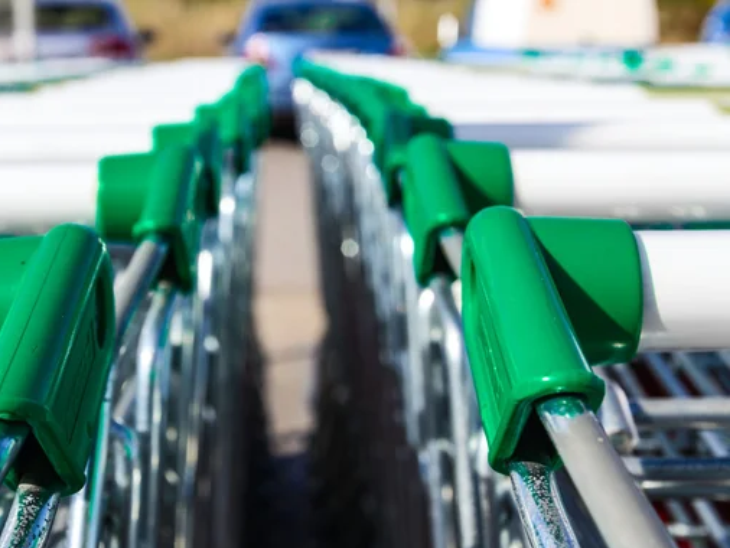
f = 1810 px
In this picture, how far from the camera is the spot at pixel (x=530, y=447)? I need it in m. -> Estimated at 0.569 m.
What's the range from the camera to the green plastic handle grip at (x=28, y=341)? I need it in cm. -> Its depth is about 56.5 cm.
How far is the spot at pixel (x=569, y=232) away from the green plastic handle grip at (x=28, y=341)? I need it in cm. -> My estimate is 18.8 cm.
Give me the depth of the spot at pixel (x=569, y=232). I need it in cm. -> Depth: 61.7 cm.
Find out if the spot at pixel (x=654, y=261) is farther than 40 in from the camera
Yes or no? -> no
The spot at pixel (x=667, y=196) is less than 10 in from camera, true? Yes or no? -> no
